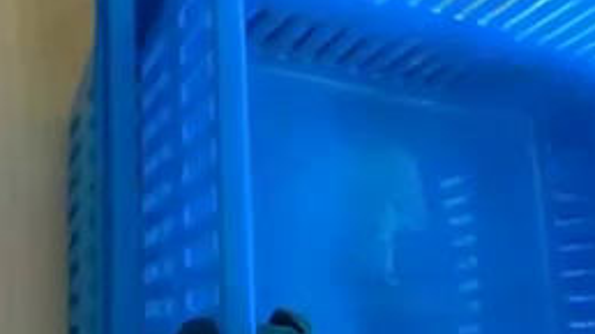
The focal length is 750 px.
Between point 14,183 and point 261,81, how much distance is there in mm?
69

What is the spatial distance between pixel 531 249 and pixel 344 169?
0.07 metres

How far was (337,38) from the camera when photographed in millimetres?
199

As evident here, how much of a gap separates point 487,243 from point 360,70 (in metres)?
0.06

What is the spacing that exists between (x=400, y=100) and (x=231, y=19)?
11.4 cm

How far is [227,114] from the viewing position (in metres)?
0.11

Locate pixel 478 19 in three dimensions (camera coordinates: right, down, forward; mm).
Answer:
(45, -37, 206)

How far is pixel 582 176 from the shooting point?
0.812 feet

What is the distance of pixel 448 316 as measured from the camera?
215 mm

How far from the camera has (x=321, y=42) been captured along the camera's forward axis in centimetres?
19.9

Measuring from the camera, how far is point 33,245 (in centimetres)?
18.0

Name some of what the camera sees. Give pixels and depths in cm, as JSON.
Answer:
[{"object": "top blue basket", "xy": [492, 201], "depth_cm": 23.4}]

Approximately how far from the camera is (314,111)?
0.21 meters

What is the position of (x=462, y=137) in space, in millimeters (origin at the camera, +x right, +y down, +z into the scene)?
(47, -8, 234)

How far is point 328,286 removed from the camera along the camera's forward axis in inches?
7.70
